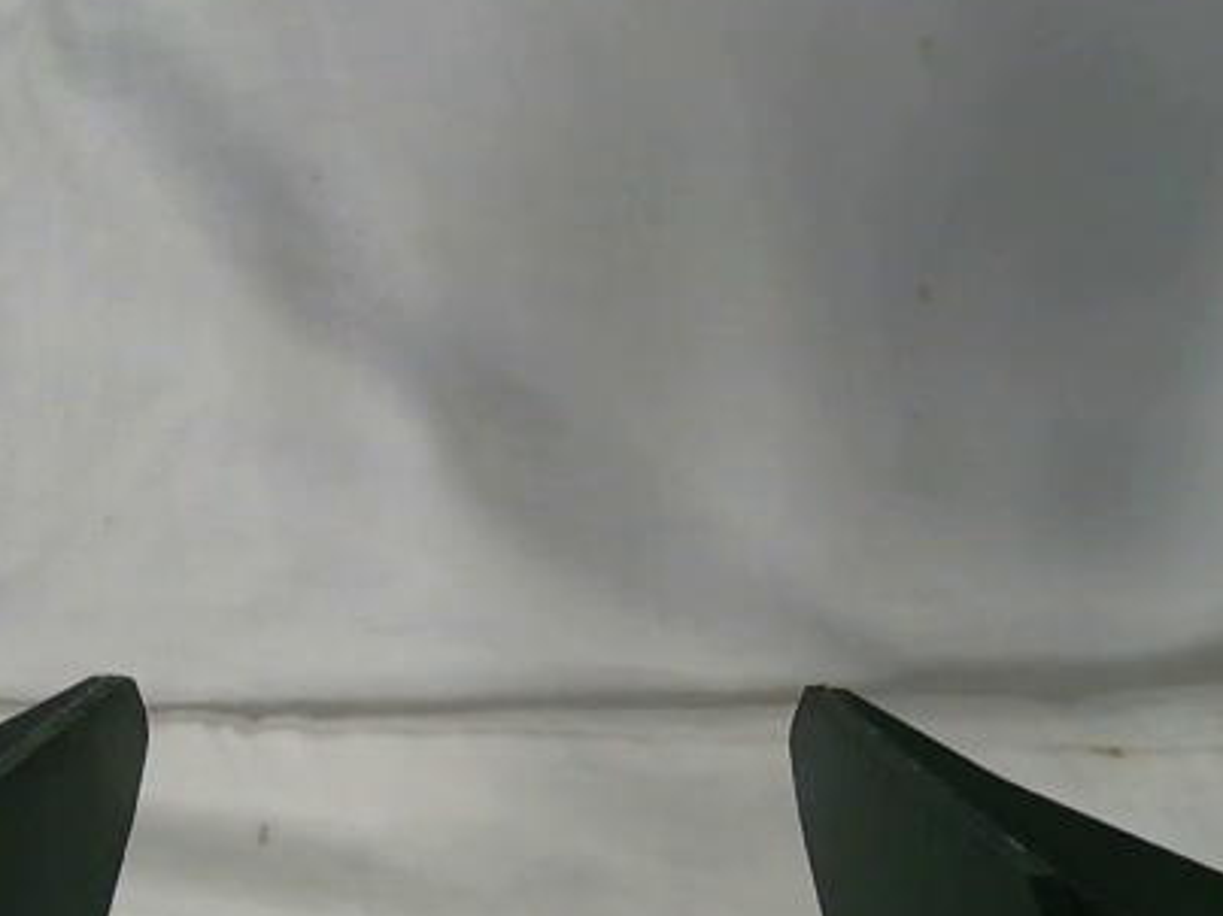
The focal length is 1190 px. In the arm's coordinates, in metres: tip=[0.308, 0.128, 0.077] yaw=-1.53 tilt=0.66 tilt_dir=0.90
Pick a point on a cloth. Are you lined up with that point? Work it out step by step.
Cloth: at (481, 313)
Spot straight below the gripper: (655, 527)
Offset right in the picture ≈ -0.033 m
Offset up in the picture ≈ 0.031 m
Picture right, in the arm's axes = (cos(yaw), sin(yaw)) = (cos(-1.53), sin(-1.53)) = (0.041, -0.999)
Picture up, in the arm's axes = (-sin(yaw), cos(yaw)) = (0.999, 0.041)
Move = offset right × picture right + offset up × picture up = -0.033 × (0.041, -0.999) + 0.031 × (0.999, 0.041) = (0.030, 0.034) m
New position = tip + move = (0.308, 0.128) + (0.030, 0.034) = (0.338, 0.162) m
Distance to move = √(0.030² + 0.034²) = 0.045 m
Lined up (within 0.02 m)? 0.045 ≥ 0.02, so no
